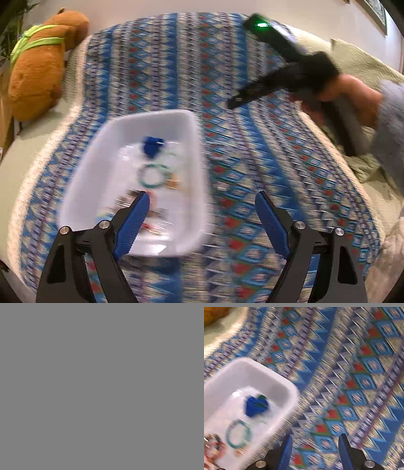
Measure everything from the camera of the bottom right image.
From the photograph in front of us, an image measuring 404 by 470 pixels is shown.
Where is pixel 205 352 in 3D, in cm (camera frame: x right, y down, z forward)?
(-31.8, -12.5, 35.5)

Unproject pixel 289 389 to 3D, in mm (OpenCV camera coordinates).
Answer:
(-24, 1, 225)

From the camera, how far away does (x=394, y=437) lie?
21.1 centimetres

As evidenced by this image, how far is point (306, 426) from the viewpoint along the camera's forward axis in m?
0.25

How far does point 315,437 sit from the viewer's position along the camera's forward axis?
0.24 meters

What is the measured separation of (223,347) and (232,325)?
3.75 inches

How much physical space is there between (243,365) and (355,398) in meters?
0.26

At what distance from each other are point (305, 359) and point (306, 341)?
0.04 m

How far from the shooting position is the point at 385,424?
228mm

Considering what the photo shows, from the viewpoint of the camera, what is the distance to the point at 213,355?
0.36 m

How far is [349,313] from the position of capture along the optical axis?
0.743 feet

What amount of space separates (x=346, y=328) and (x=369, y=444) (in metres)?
0.22

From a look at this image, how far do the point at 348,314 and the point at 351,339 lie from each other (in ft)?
0.17

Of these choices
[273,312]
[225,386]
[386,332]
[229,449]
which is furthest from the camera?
[273,312]

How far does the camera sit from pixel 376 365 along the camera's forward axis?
0.23 m

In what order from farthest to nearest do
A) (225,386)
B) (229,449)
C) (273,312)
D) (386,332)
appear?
1. (273,312)
2. (225,386)
3. (229,449)
4. (386,332)

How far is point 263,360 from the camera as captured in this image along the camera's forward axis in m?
0.36

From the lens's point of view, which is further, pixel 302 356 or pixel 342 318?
pixel 302 356

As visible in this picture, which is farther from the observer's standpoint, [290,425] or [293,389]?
[290,425]

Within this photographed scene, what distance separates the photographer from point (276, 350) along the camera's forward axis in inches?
13.71

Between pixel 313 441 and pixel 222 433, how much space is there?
0.20 meters

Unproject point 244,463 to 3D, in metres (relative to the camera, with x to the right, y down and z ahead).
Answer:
(-0.083, 0.096, 0.155)

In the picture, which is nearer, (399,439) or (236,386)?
(399,439)
